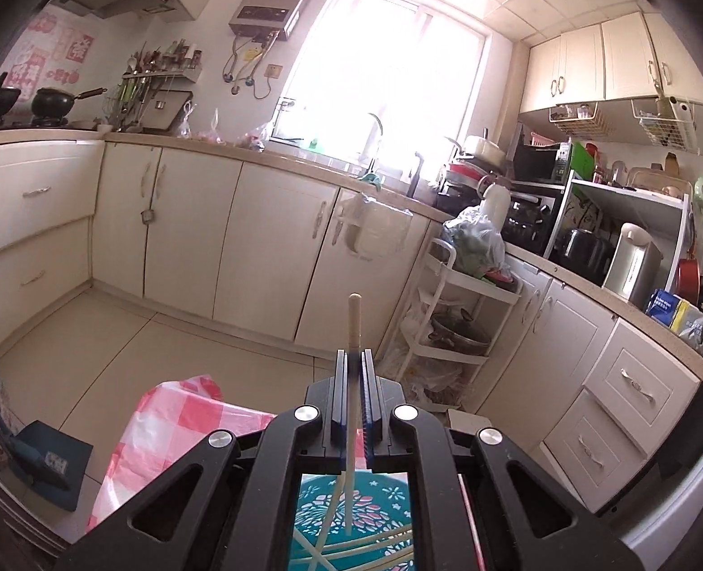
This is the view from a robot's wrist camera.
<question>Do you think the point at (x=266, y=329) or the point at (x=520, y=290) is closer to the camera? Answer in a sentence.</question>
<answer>Comparing the point at (x=266, y=329) with the point at (x=520, y=290), the nearer to the camera is the point at (x=520, y=290).</answer>
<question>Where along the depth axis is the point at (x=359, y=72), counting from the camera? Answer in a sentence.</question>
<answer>The estimated depth of the point at (x=359, y=72) from the camera is 128.5 cm.</answer>
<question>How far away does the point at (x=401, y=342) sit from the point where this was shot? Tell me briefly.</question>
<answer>The point at (x=401, y=342) sits 101.5 cm from the camera.</answer>
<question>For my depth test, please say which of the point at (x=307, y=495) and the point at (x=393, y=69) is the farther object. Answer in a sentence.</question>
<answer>For the point at (x=307, y=495) versus the point at (x=393, y=69), the deeper object is the point at (x=393, y=69).</answer>
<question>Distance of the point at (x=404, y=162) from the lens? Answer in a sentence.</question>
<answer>Looking through the camera, the point at (x=404, y=162) is about 148.8 cm away.</answer>
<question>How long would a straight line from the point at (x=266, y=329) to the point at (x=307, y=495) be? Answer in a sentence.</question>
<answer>As the crow flies, the point at (x=266, y=329) to the point at (x=307, y=495) is 103.0 cm.</answer>
